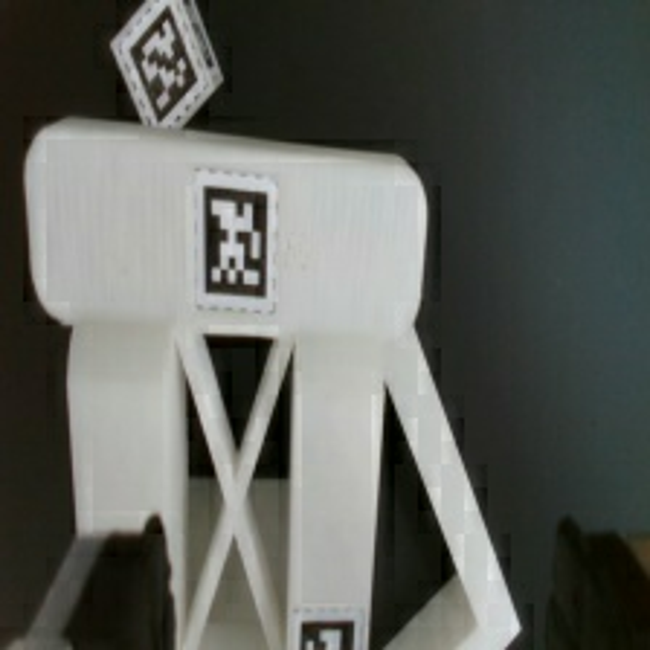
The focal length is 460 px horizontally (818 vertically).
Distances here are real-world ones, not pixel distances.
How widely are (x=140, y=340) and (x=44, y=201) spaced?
0.037 metres

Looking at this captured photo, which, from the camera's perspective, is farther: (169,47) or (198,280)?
(169,47)

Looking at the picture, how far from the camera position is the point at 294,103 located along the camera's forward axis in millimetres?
229

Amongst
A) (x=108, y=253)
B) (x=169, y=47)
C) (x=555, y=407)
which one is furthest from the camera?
(x=555, y=407)

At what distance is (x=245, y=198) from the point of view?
0.146 m

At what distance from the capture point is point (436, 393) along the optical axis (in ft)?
0.822

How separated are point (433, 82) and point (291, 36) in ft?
0.240

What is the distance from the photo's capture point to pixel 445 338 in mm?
262

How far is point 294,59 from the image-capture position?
8.86 inches

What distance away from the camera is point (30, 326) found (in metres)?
0.237

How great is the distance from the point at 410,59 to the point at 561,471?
0.174 m

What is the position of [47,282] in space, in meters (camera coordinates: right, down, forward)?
(-0.089, -0.007, 0.145)

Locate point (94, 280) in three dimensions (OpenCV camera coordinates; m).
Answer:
(-0.075, -0.007, 0.146)

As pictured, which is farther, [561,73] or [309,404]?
[561,73]

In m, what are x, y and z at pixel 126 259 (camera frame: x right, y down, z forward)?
(-0.065, -0.011, 0.146)

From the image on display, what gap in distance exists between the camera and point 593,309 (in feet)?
0.880

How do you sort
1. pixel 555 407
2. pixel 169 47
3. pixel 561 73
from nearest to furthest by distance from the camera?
pixel 169 47 < pixel 561 73 < pixel 555 407

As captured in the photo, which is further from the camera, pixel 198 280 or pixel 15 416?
pixel 15 416

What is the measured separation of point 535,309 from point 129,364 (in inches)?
8.56

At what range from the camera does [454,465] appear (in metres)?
0.245

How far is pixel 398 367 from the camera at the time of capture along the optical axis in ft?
0.755

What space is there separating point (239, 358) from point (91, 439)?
10.9cm

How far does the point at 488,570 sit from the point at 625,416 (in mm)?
107
